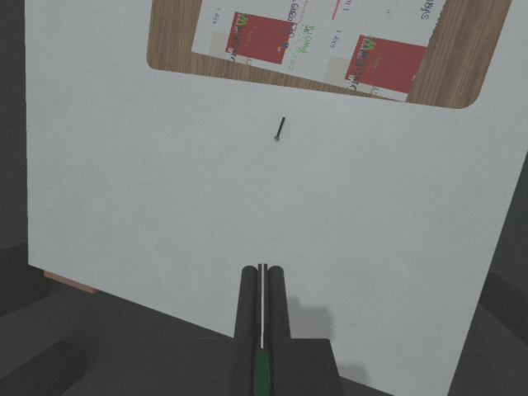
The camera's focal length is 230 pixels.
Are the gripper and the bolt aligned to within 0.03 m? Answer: No
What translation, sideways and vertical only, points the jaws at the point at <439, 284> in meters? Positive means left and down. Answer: -0.218, +0.129
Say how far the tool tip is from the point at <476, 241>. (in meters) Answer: 0.292
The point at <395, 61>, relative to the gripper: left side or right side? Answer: right
